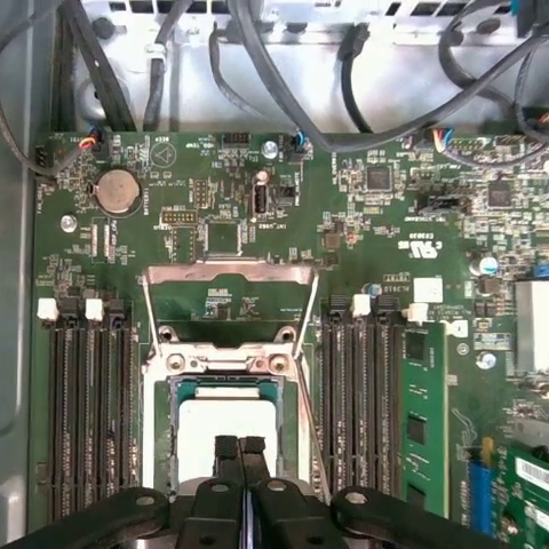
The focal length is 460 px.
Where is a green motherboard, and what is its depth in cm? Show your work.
Position in the image: (381, 260)
Edges: (34, 331), (518, 343)
Span in the image = √((518 − 34)² + (343 − 331)²) = 484 px
Physical span ≈ 22.6 cm
Depth = focal length × physical span / span in the image = 460 × 22.6 / 484 = 21.5 cm
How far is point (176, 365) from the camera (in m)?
0.20
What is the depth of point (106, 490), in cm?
20.4
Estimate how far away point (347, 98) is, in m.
0.22
